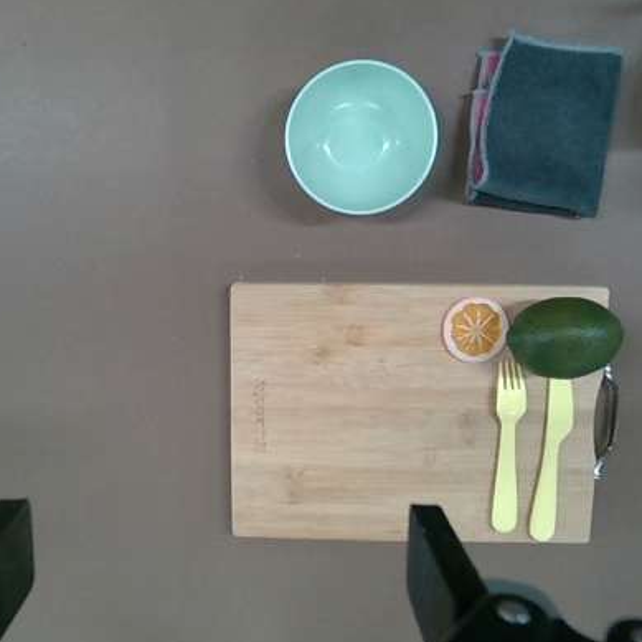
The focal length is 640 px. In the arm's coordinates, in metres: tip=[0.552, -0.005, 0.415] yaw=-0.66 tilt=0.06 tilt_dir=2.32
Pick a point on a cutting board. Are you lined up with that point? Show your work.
Cutting board: pixel (360, 423)
Where the gripper would land: (278, 305)
Offset right in the picture ≈ 0.073 m
Offset up in the picture ≈ -0.108 m
Picture right, in the arm's axes = (cos(yaw), sin(yaw)) = (cos(-0.66), sin(-0.66)) = (0.790, -0.613)
Picture up, in the arm's axes = (-sin(yaw), cos(yaw)) = (0.613, 0.790)
Move = offset right × picture right + offset up × picture up = 0.073 × (0.790, -0.613) + (-0.108) × (0.613, 0.790) = (-0.009, -0.130) m
Target = tip + move = (0.552, -0.005) + (-0.009, -0.130) = (0.543, -0.135) m
Distance to move = √((-0.009)² + (-0.130)²) = 0.130 m
Lined up (within 0.02 m)? 0.130 ≥ 0.02, so no
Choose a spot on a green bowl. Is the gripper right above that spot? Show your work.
Green bowl: pixel (360, 122)
Where the gripper would land: (278, 305)
Offset right in the picture ≈ 0.071 m
Offset up in the picture ≈ 0.155 m
Picture right, in the arm's axes = (cos(yaw), sin(yaw)) = (cos(-0.66), sin(-0.66)) = (0.790, -0.613)
Picture up, in the arm's axes = (-sin(yaw), cos(yaw)) = (0.613, 0.790)
Move = offset right × picture right + offset up × picture up = 0.071 × (0.790, -0.613) + 0.155 × (0.613, 0.790) = (0.151, 0.079) m
Target = tip + move = (0.552, -0.005) + (0.151, 0.079) = (0.703, 0.074) m
Distance to move = √(0.151² + 0.079²) = 0.170 m
Lined up (within 0.02 m)? 0.170 ≥ 0.02, so no
